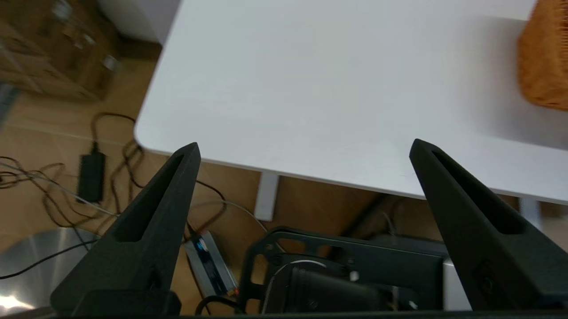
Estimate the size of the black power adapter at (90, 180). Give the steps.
Physical size ≈ 19.5 cm
Opposite edges: (89, 201), (93, 143)
Apparent size = sqrt((93 - 89)^2 + (201 - 143)^2) = 58 px
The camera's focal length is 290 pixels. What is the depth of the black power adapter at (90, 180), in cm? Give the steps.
Depth = focal length * physical size / apparent size = 290 * 19.5 / 58 = 97.5 cm
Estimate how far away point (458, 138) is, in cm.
38.3
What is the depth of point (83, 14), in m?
0.847
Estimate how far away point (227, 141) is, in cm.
37.1
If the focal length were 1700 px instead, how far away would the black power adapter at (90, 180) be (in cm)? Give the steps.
Depth = focal length * physical size / apparent size = 1700 * 19.5 / 58 = 571.6 cm
